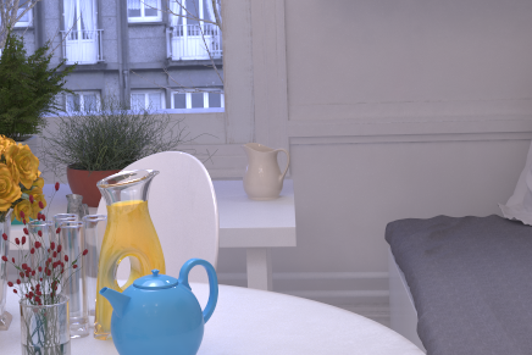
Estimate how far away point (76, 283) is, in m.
1.774
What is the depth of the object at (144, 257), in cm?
178.6
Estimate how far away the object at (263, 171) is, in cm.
308.5
